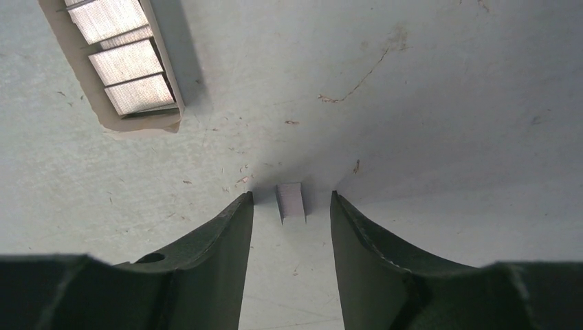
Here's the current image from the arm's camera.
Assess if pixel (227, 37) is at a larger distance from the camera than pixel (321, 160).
Nope
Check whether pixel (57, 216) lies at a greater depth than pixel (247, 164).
Yep
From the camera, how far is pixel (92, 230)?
The camera's distance to pixel (92, 230) comes out to 0.173 m.
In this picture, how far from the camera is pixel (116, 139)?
From where the picture was taken, pixel (116, 139) is about 0.139 m away.
